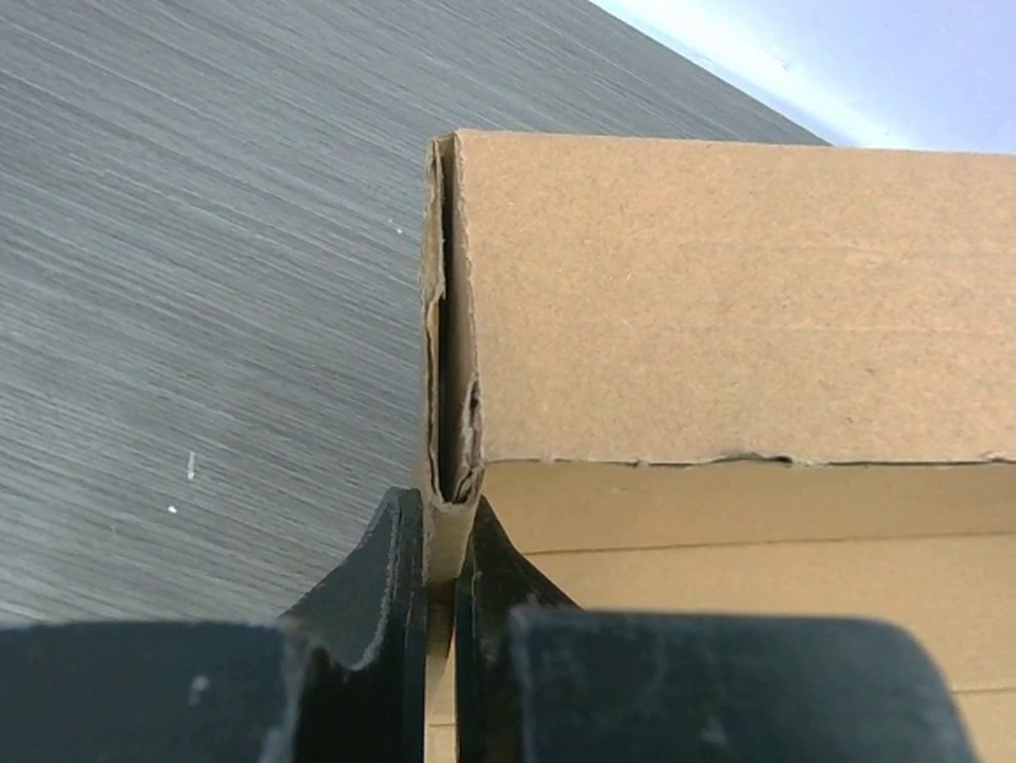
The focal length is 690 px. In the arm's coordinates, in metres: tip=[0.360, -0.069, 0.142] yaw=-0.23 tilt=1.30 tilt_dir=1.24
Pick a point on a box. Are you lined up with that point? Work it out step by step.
Box: at (721, 365)
Spot straight below the gripper: (438, 511)
Error right in the image ≈ 0.011 m
Error up in the image ≈ 0.000 m
Image right, in the arm's axes = (cos(yaw), sin(yaw)) = (cos(-0.23), sin(-0.23)) = (0.974, -0.228)
Image up, in the arm's axes = (-sin(yaw), cos(yaw)) = (0.228, 0.974)
Move = error right × image right + error up × image up = 0.011 × (0.974, -0.228) + 0.000 × (0.228, 0.974) = (0.011, -0.003) m
Goal = tip + move = (0.360, -0.069) + (0.011, -0.003) = (0.371, -0.072) m
Distance to move = √(0.011² + (-0.003)²) = 0.011 m
Lined up (within 0.02 m)? 0.011 < 0.02, so yes
